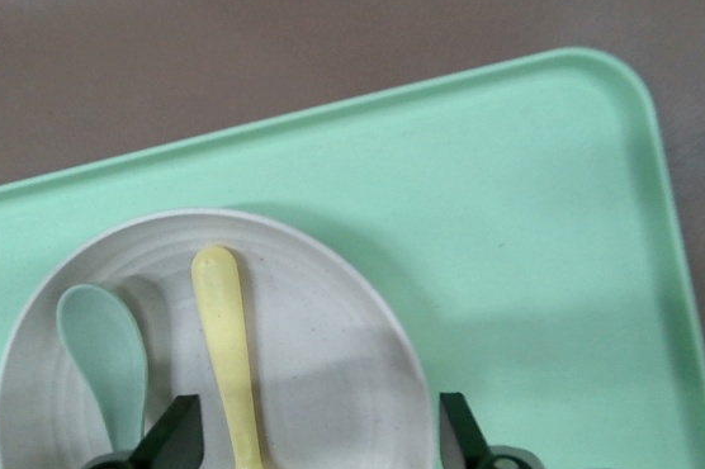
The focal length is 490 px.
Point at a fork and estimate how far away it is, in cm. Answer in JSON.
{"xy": [230, 356], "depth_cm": 22.5}
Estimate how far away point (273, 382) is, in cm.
23.0
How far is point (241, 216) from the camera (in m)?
0.208
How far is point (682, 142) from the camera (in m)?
0.214
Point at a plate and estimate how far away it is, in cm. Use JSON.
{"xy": [350, 420], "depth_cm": 22.7}
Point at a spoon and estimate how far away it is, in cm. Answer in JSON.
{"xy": [103, 356], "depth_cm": 22.2}
